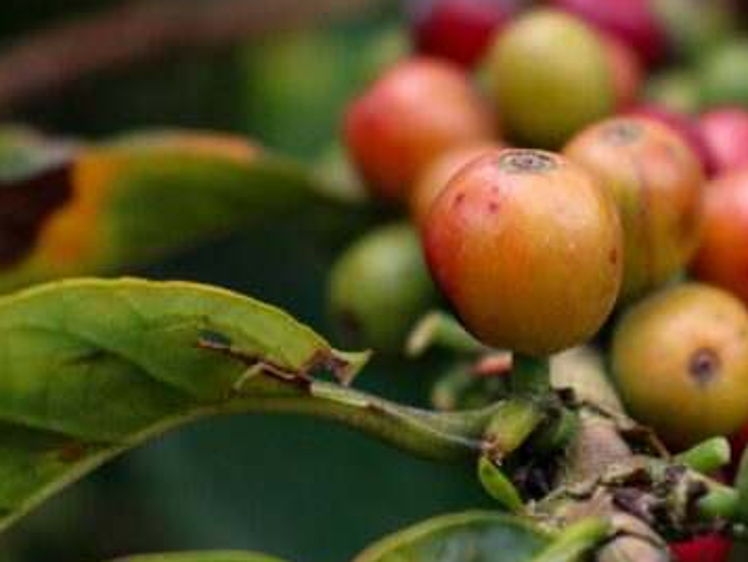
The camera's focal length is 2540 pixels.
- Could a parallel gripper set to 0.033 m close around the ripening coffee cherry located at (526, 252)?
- Yes
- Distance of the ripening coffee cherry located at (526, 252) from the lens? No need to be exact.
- About 0.18 m
